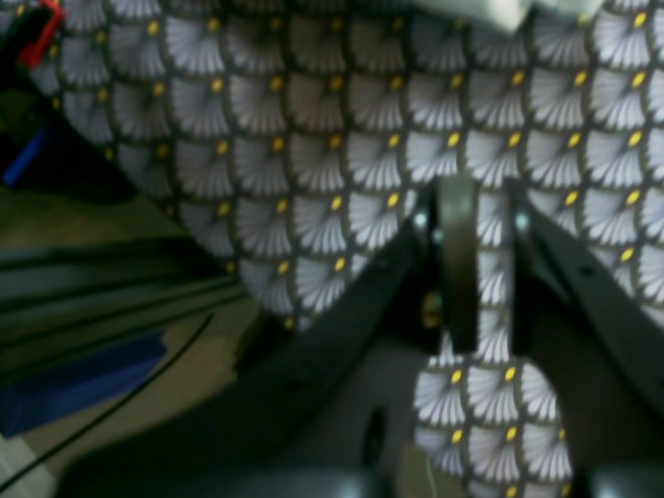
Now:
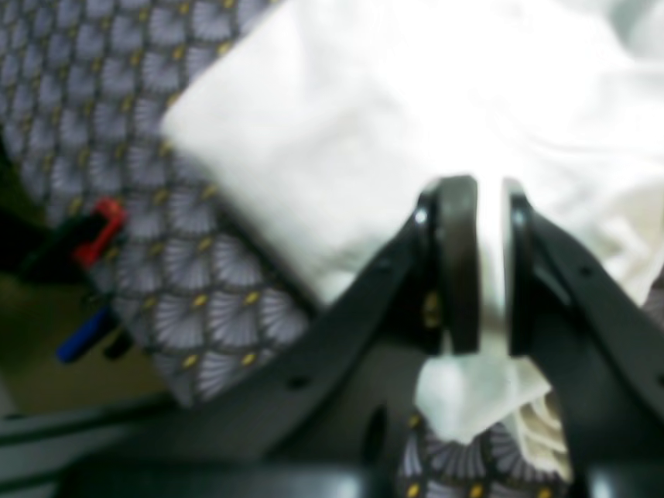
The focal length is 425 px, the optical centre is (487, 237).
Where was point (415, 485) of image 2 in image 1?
hidden
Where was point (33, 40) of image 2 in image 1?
out of view
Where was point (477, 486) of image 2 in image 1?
hidden
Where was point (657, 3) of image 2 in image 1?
out of view
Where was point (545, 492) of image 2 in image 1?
hidden
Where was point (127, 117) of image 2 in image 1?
out of view
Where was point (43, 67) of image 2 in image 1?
out of view
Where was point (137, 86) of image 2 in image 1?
out of view
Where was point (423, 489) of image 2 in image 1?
hidden
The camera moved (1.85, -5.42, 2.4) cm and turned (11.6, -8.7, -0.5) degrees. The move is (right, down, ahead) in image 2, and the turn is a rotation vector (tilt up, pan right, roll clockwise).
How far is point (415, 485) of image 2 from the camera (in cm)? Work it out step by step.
Match in image 1: hidden, so can't triangulate
Depth by eye ~ 18.0 cm
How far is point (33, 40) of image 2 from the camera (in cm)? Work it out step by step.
Match in image 1: out of view, so can't triangulate
Depth by eye ~ 25.2 cm
